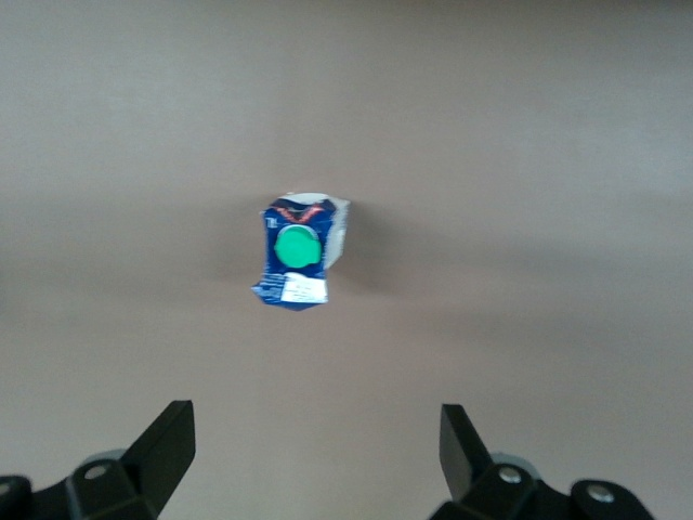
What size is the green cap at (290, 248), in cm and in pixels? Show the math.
Physical span ≈ 3.6 cm
Edge pixels: (276, 254), (318, 239)
Apparent span = √((318 - 276)² + (254 - 239)²) = 45 px
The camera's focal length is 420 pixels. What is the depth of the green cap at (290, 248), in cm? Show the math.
Distance = focal length · physical span / apparent span = 420 · 3.6 / 45 = 33.6 cm
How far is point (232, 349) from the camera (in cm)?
56.4
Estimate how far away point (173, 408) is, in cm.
14.1
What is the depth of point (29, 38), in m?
0.48
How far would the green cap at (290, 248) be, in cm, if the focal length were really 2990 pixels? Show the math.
Distance = focal length · physical span / apparent span = 2990 · 3.6 / 45 = 239.2 cm
